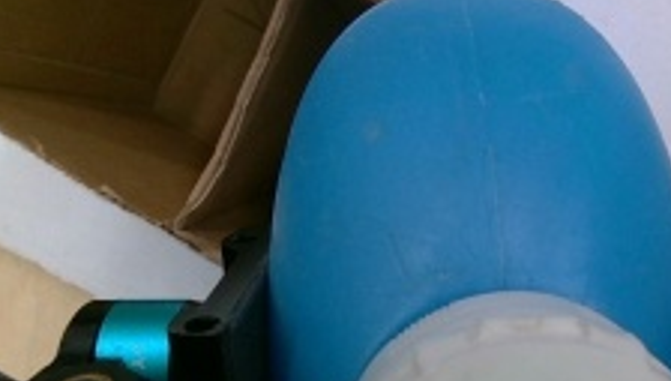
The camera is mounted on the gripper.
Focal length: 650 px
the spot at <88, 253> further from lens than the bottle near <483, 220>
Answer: Yes
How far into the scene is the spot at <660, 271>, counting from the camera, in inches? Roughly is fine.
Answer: 3 in
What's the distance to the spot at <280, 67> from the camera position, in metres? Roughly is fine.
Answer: 0.23 m
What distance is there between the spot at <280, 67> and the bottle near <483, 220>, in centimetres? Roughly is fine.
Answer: 16 cm
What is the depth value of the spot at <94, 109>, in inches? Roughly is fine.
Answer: 13 in
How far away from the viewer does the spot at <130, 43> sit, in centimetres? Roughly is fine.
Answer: 35 cm
